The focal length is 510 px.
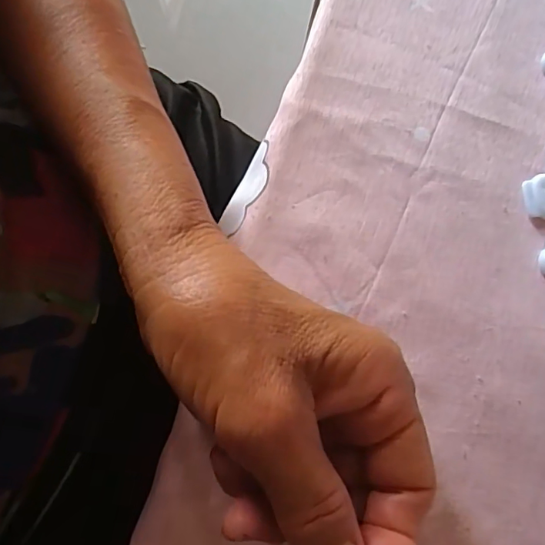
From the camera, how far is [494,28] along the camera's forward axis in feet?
0.871

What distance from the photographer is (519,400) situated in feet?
0.737

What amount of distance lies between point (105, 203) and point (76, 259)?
0.171 feet

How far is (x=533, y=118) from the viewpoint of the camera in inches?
10.00

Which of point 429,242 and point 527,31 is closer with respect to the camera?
point 429,242

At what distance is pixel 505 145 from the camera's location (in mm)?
252

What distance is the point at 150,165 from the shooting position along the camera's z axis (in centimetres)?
18.0

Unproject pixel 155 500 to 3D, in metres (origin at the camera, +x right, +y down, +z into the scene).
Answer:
(-0.050, 0.097, 0.220)

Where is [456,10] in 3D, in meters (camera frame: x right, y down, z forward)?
(0.099, -0.140, 0.268)

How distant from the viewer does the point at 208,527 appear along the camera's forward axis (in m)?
0.215

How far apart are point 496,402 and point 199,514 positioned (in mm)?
137

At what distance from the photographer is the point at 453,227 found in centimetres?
24.2

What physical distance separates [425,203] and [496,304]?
5.8cm

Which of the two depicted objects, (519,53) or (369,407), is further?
(519,53)

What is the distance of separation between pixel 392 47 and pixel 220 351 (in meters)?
0.199

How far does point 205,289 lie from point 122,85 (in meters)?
0.095

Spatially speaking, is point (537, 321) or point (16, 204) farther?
point (537, 321)

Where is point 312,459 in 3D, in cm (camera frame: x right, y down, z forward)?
(1.2, 5.5, 15.0)

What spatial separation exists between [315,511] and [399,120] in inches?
7.36

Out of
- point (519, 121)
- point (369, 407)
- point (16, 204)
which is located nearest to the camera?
point (369, 407)

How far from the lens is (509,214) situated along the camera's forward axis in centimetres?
24.4

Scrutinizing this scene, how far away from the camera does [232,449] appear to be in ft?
0.502

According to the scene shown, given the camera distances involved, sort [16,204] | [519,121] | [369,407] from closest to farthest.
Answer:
[369,407] → [16,204] → [519,121]
